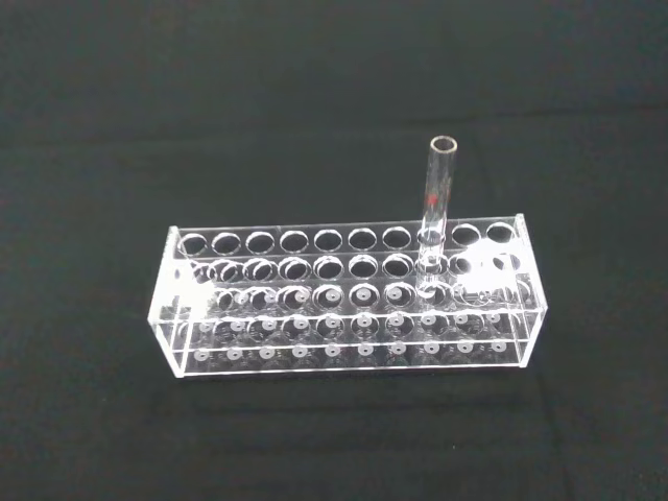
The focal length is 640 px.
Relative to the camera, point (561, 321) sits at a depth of 474 mm.
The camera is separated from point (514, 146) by 600 mm.
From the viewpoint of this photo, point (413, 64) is 691 mm away.
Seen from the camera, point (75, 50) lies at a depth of 734 mm.
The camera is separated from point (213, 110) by 654 mm.
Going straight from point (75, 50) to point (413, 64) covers 384 mm.
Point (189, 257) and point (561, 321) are 275 mm apart.
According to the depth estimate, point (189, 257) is 451 mm from the camera.
